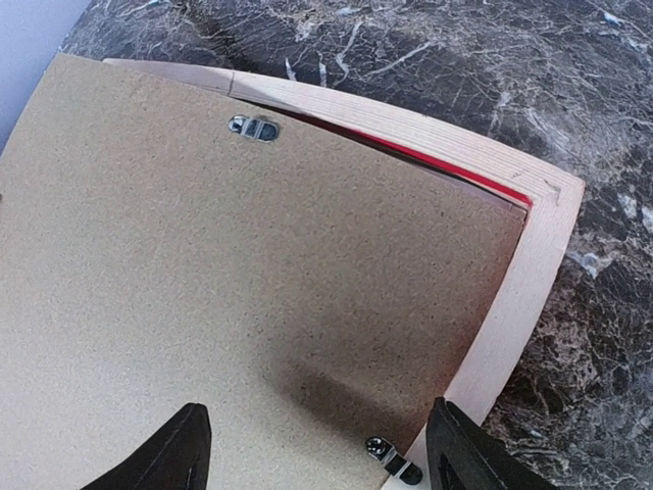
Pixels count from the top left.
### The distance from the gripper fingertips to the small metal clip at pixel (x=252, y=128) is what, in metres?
0.113 m

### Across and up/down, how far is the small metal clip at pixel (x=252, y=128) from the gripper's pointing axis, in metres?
left 0.028 m; up 0.072 m

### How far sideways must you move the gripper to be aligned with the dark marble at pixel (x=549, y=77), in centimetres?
right 10.3 cm

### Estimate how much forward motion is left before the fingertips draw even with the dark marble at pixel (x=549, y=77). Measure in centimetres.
7.8 cm

